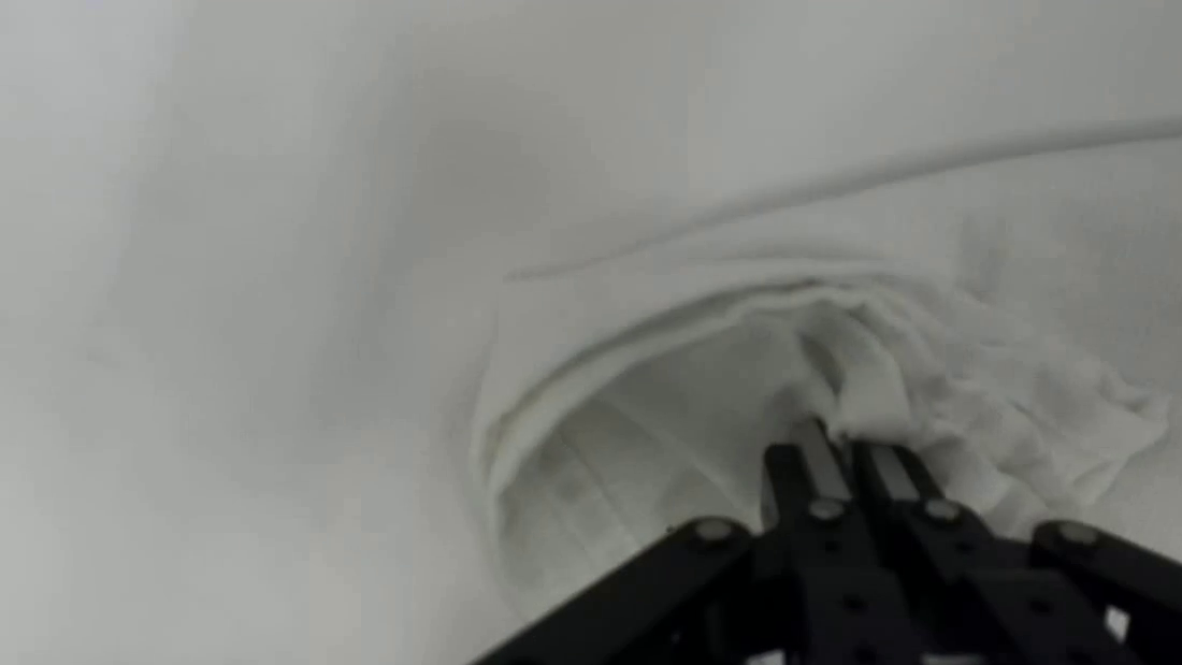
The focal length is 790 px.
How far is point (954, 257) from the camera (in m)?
0.18
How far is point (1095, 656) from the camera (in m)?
0.09
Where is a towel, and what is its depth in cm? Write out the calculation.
Position in the image: (675, 347)
Endpoints: (471, 449), (1074, 349)
Apparent size = sqrt((1074 - 471)^2 + (449 - 349)^2) = 611 px
Actual size: about 14.6 cm
Depth = focal length * actual size / apparent size = 790 * 14.6 / 611 = 18.9 cm
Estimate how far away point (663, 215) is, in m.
0.18
